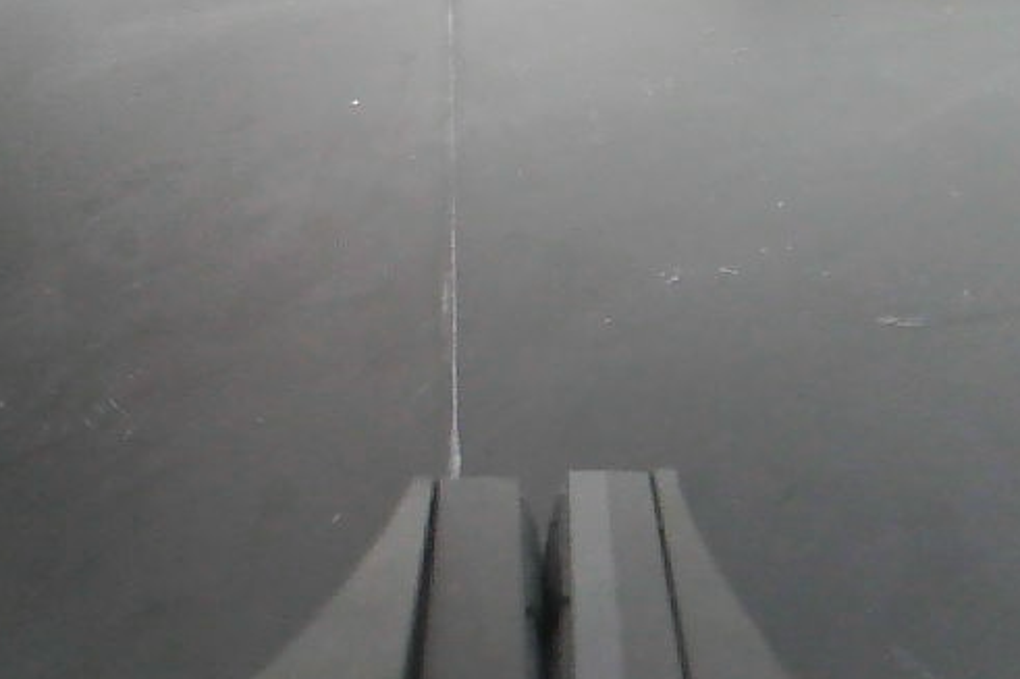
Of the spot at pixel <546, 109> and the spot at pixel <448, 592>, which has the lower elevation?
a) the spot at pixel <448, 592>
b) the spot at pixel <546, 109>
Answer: b
